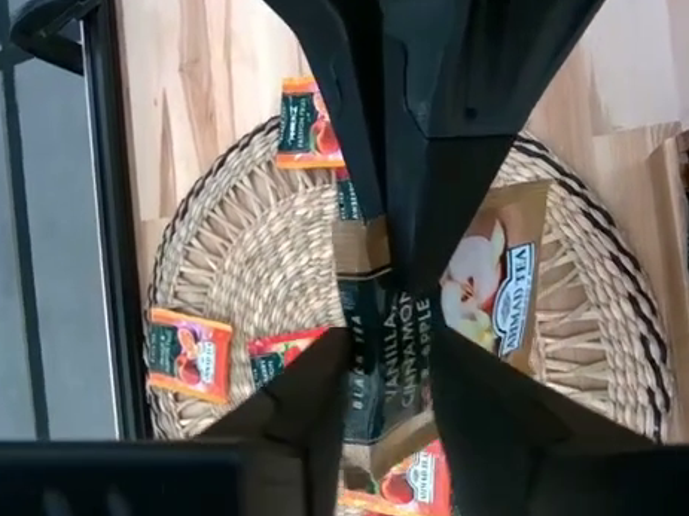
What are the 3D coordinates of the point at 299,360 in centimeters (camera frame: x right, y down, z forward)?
(-0.8, 1.8, 8.6)

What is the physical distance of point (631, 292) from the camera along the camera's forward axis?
0.874 feet

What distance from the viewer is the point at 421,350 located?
4.35 inches

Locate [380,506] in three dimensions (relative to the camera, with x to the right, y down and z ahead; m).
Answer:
(0.024, 0.166, 0.318)

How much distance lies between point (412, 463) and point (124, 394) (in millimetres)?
249

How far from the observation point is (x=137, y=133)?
1.359 ft

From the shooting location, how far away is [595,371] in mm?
273

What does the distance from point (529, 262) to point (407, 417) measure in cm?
5.7

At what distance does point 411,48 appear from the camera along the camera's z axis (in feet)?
0.260

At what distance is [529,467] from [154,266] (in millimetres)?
389

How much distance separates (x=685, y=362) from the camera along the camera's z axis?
25.0cm

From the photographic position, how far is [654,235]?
0.869 ft

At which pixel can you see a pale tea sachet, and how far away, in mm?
[463, 313], 121 mm

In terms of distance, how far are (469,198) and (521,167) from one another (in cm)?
21.4

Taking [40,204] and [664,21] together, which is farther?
[40,204]

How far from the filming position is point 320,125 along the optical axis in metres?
0.330

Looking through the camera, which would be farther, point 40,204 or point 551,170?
point 40,204

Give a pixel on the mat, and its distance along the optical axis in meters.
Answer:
[226,262], 0.372 meters

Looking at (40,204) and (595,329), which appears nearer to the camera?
(595,329)
